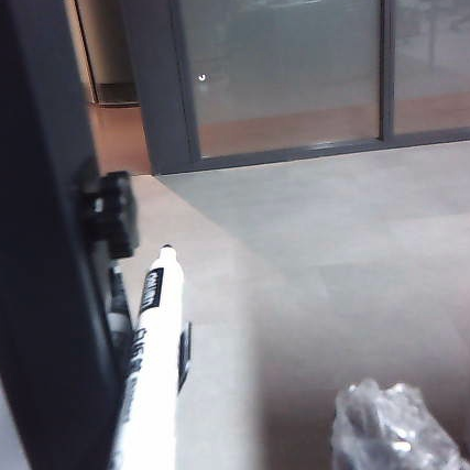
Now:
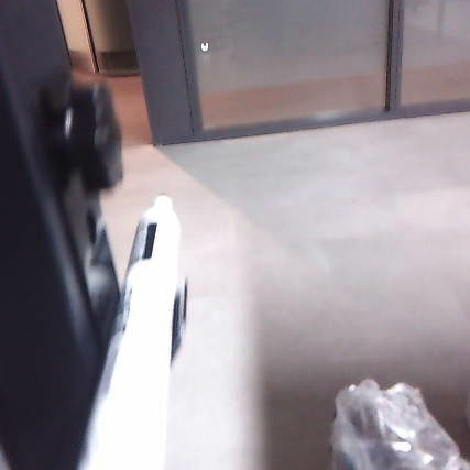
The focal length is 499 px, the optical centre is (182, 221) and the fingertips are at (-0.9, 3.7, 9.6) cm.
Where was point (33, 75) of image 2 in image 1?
[74, 167]
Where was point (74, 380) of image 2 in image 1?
[100, 407]
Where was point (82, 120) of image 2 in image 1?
[109, 203]
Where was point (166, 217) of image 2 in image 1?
[172, 267]
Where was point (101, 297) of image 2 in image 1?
[119, 333]
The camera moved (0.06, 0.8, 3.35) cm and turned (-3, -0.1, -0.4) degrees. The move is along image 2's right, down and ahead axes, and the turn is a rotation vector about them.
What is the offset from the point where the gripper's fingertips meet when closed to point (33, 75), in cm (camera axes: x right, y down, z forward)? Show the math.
Match in image 1: (74, 167)
Lens distortion: small
Corrected for the turn = (74, 167) rotated by (3, 0.1, 0.4) degrees = (75, 140)
Shift in y = 140 − 75 = 65 px
Pixels from centre = 140 − 221 = -81 px
Depth = (focal length × move down − pixels from centre × move ahead) / shift = (499 × 0.8 − (-81) × 3.35) / 65 = (399.2 − (-271.35)) / 65 = 670.55 / 65 = 10.3 cm
Right of the camera = (x − centre x) × depth / focal length = (33 − 182) × 10.3 / 499 = -3.1 cm
Down from the camera = (y − centre y) × depth / focal length = (75 − 221) × 10.3 / 499 = -3.0 cm
Offset = (right, down, depth) − fingertips = (-3.1, -3.0, 10.3) − (-0.9, 3.7, 9.6) = (-2.2, -6.7, 0.7) cm
Between the fingers? no
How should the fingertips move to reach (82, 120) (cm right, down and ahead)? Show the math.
Match in image 1: (109, 203)
Lens distortion: small
Corrected for the turn = (109, 203) rotated by (3, 0.1, 0.4) degrees = (110, 176)
Shift in y = 176 − 120 = 56 px
Pixels from centre = 176 − 221 = -45 px
Depth = (focal length × move down − pixels from centre × move ahead) / shift = (499 × 0.8 − (-45) × 3.35) / 56 = (399.2 − (-150.75)) / 56 = 549.95 / 56 = 9.8 cm
Right of the camera = (x − centre x) × depth / focal length = (82 − 182) × 9.8 / 499 = -2.0 cm
Down from the camera = (y − centre y) × depth / focal length = (120 − 221) × 9.8 / 499 = -2.0 cm
Offset = (right, down, depth) − fingertips = (-2.0, -2.0, 9.8) − (-0.9, 3.7, 9.6) = (-1.1, -5.7, 0.2) cm
Between the fingers? no
